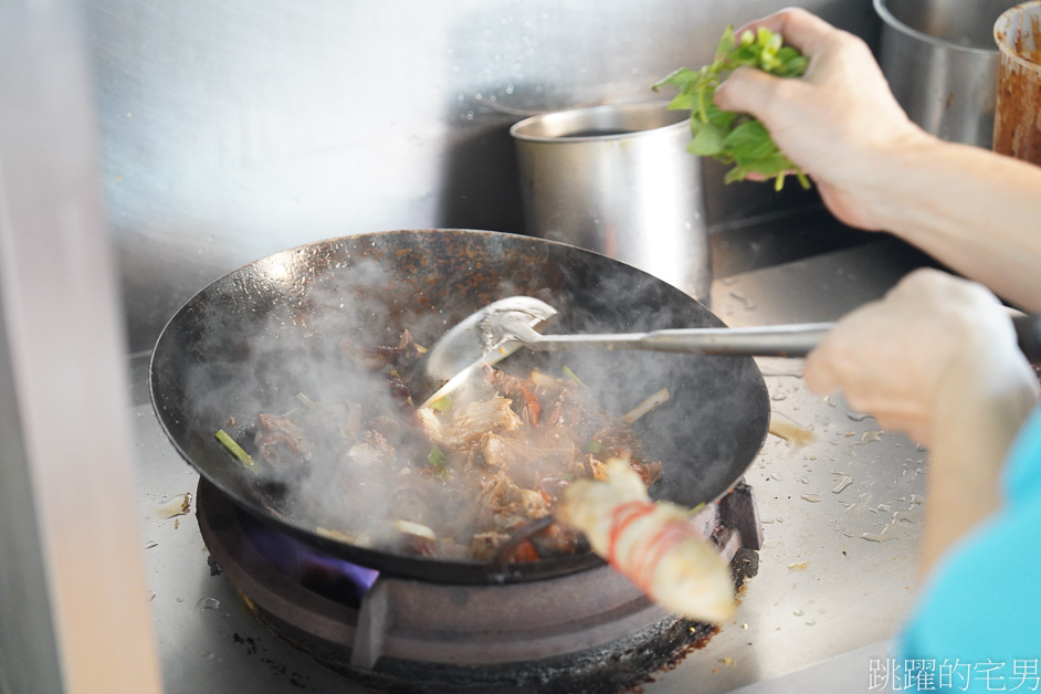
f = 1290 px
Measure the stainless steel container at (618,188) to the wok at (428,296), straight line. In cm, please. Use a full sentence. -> Going straight from the stainless steel container at (618,188) to the wok at (428,296) covers 15.8 centimeters.
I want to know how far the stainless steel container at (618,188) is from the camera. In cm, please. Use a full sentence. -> In camera coordinates, the stainless steel container at (618,188) has a depth of 92.6 centimeters.
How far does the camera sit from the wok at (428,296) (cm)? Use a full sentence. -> Measured from the camera, the wok at (428,296) is 90.1 centimeters away.
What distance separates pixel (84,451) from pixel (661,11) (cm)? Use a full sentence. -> Measured in 3D, the distance from pixel (84,451) to pixel (661,11) is 68.7 centimeters.
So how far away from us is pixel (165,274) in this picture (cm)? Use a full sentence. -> The camera sees pixel (165,274) at a depth of 92.9 centimeters.
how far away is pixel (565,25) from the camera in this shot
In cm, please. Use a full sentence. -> The estimated depth of pixel (565,25) from the camera is 97.5 centimeters.
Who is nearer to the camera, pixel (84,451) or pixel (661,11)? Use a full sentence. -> For pixel (84,451) versus pixel (661,11), closer to the camera is pixel (84,451).
